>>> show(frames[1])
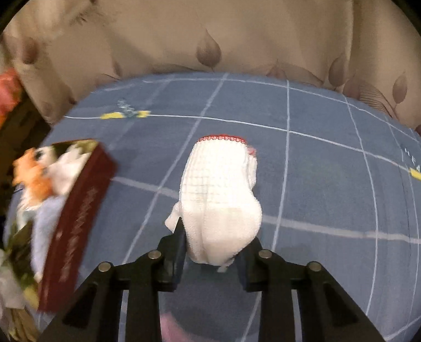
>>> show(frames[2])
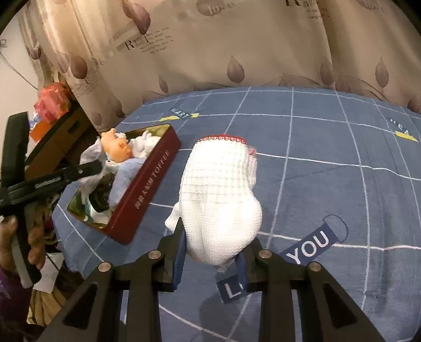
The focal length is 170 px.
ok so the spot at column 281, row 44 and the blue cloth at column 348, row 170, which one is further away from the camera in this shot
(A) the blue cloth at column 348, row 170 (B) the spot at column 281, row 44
(B)
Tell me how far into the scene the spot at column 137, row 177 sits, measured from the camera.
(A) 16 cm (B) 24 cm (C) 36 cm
(B)
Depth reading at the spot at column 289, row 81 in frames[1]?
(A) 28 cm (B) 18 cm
(A)
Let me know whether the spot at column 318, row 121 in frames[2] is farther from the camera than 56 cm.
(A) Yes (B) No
(B)
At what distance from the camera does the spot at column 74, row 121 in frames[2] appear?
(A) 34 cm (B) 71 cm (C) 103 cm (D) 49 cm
(B)
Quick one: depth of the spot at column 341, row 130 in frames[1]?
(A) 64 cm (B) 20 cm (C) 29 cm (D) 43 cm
(B)
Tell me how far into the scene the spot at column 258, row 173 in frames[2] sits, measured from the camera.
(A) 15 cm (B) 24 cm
(B)
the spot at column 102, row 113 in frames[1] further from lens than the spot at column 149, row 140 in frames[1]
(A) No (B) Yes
(B)
